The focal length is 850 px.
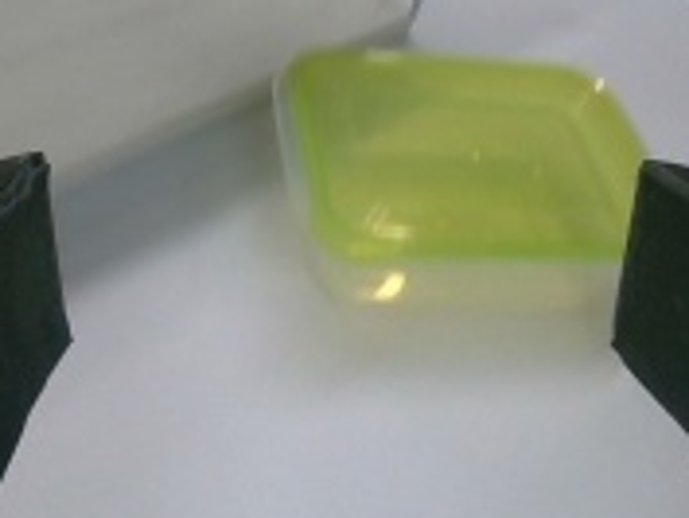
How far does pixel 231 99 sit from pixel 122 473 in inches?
7.04

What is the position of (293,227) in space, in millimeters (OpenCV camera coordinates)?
(-22, -13, 354)

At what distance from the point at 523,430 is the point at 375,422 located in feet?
0.19

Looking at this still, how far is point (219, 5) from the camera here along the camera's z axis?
16.16 inches

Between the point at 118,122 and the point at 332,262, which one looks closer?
the point at 332,262

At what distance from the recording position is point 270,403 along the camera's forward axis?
0.30 meters

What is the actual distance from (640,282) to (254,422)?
8.21 inches

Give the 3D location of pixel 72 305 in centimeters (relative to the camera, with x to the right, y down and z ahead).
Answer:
(-10.0, 1.7, 30.2)

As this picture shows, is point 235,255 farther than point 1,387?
Yes

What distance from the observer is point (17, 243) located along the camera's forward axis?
9.1cm

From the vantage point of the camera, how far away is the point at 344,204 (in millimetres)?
310

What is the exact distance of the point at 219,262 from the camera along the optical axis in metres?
0.33

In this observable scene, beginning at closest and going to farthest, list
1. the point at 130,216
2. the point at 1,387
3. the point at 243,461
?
the point at 1,387, the point at 243,461, the point at 130,216

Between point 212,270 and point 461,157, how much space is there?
0.11 m

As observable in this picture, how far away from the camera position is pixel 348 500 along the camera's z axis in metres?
0.29

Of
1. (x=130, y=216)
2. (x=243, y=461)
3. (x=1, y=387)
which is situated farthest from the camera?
(x=130, y=216)

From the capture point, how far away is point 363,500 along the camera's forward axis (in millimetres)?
287

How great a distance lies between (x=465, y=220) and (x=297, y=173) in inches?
2.56

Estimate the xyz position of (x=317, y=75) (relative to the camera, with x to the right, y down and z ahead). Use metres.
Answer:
(-0.012, -0.074, 0.340)

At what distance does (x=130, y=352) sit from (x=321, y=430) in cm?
7.3

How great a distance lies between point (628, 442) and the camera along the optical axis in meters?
0.33

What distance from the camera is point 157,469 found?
274 millimetres

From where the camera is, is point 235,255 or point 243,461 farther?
point 235,255
